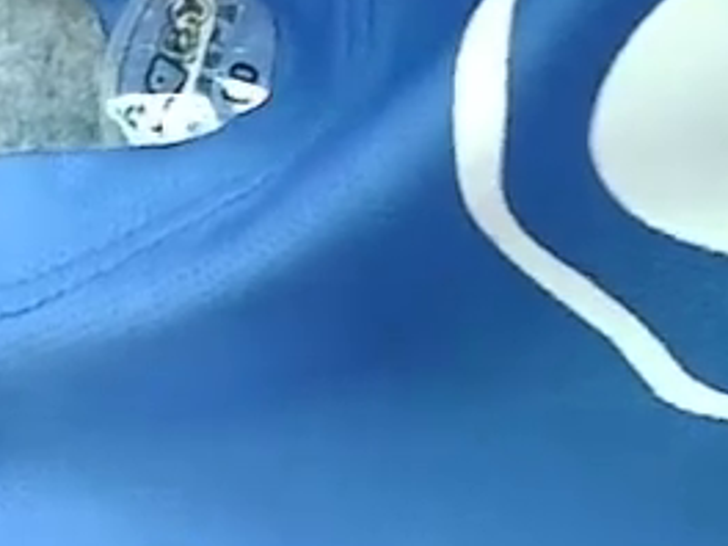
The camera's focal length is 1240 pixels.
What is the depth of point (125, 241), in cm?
15.7
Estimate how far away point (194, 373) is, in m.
0.160
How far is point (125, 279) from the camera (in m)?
0.155
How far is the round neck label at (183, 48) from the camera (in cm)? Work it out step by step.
Physical span ≈ 2.4 cm
Edge pixels: (108, 48), (274, 48)
Span in pixels = 274 - 108 = 166 px
Depth = focal length * physical span / span in pixels = 1240 * 2.4 / 166 = 17.9 cm
